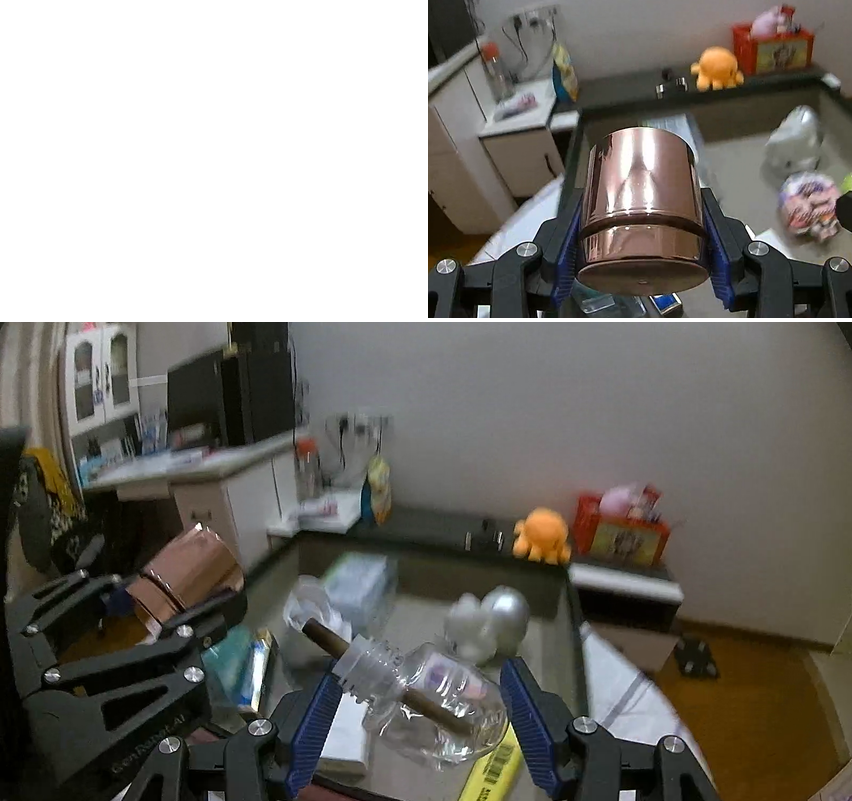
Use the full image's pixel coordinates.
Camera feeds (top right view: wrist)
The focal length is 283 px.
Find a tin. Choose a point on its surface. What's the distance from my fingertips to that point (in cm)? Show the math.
Where the fingertips would meet: pixel (638, 195), depth ≈ 13.1 cm
Tin: pixel (642, 210), depth ≈ 7.6 cm
Ahead = object depth - fingertip depth = 7.6 - 13.1 = -5.5 cm
Right of the fingertips ≈ 0.1 cm
Down from the fingertips ≈ -1.0 cm
Total distance = √(ahead² + right² + down²) = √((-5.5)² + 0.1² + (-1.0)²) = 5.6 cm
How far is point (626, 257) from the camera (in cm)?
6.9
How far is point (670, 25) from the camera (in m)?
1.16
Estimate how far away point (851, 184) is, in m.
0.19
